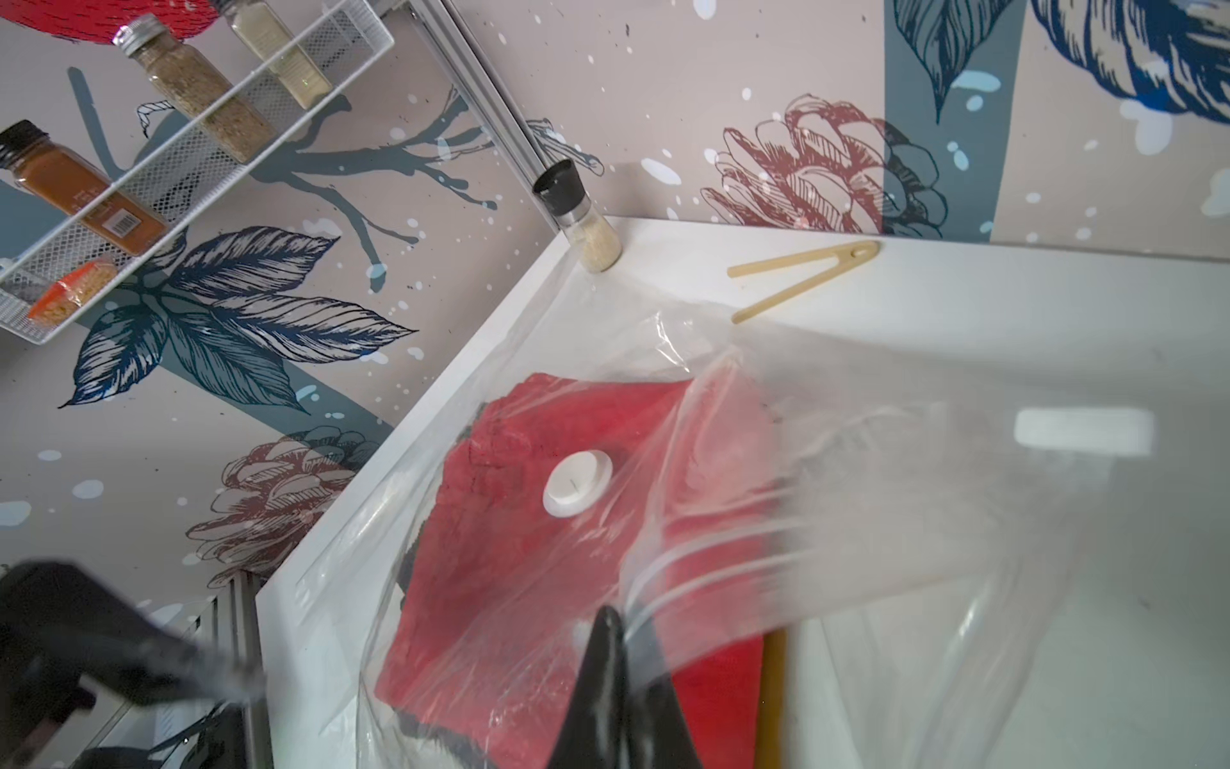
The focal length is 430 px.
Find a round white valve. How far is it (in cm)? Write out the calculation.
Pixel: (578, 482)
Edge pixels: (548, 512), (605, 454)
Size in pixels = √((605 - 548)² + (512 - 454)²) = 81 px
Physical size ≈ 5.8 cm
Distance from the camera = focal length · physical size / size in pixels = 430 · 5.8 / 81 = 30.8 cm
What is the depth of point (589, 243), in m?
0.579
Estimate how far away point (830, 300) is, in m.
0.396
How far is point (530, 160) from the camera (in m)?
0.737
